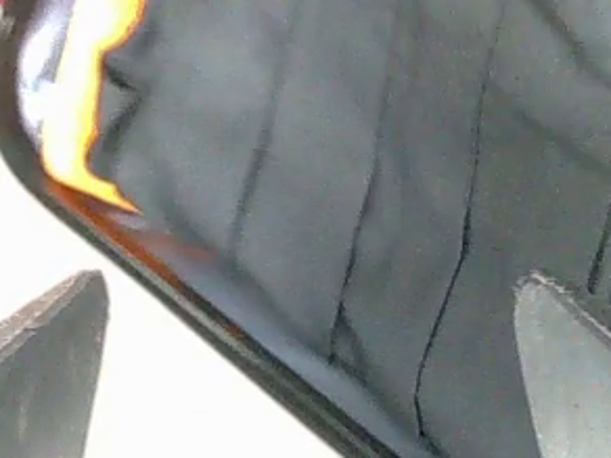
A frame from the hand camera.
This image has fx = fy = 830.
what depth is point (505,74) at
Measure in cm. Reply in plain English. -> Point (505,74) has a depth from the camera of 23.8 cm.
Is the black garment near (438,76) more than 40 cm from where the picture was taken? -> No
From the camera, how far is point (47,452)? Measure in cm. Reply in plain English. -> Relative to the camera, point (47,452) sits at a depth of 11.9 cm.
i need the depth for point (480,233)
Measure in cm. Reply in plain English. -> Point (480,233) lies at roughly 24.5 cm from the camera.
